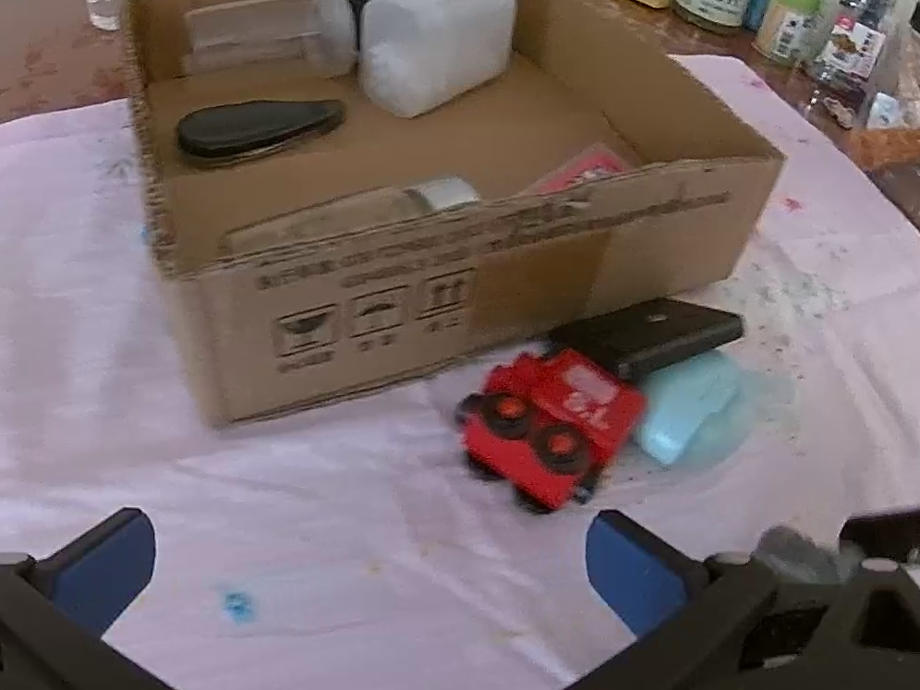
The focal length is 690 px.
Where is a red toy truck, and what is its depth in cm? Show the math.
Pixel: (545, 423)
Edge pixels: (485, 385), (607, 464)
Apparent size = sqrt((607 - 485)^2 + (464 - 385)^2) = 145 px
Actual size ≈ 4.9 cm
Distance = focal length * actual size / apparent size = 690 * 4.9 / 145 = 23.3 cm
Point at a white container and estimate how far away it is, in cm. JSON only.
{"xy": [437, 39], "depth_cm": 31.8}
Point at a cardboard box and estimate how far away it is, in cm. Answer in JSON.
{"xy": [288, 327], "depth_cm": 20.9}
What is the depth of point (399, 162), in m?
0.325
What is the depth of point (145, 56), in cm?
35.4
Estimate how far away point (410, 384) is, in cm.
25.7
